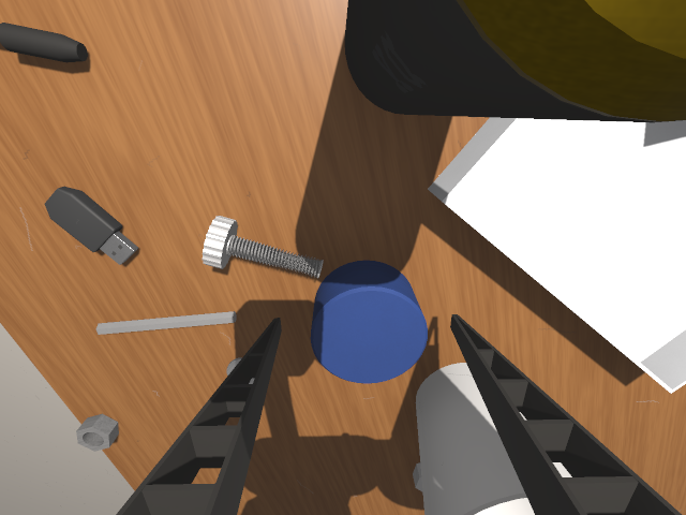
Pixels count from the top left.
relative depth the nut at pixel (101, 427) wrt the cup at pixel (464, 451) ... 0.061 m
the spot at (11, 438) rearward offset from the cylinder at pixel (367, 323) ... 1.000 m
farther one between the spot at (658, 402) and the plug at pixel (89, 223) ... The spot at (658, 402)
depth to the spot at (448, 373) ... 0.199 m
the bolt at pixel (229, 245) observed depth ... 0.156 m
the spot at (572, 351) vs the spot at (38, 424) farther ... The spot at (38, 424)
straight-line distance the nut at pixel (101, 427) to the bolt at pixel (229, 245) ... 0.159 m
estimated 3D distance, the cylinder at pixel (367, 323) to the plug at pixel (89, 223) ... 0.139 m
